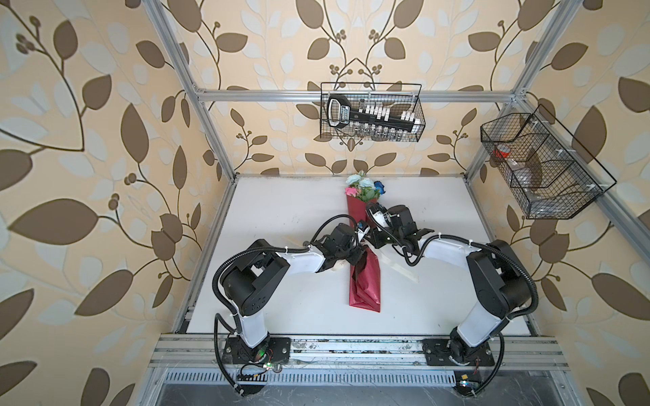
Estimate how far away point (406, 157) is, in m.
1.183
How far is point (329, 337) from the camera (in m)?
0.779
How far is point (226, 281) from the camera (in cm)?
49.8
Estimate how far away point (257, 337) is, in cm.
62.5
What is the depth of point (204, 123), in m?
1.014
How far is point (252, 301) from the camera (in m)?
0.466
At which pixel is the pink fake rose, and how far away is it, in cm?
(351, 191), 109.2 cm
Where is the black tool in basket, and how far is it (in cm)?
(340, 114), 87.9 cm
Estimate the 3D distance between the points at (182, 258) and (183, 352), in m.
0.295
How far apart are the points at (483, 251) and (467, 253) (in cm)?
3.1
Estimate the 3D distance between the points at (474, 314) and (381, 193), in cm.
63.1
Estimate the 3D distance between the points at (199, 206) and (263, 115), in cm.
45.1
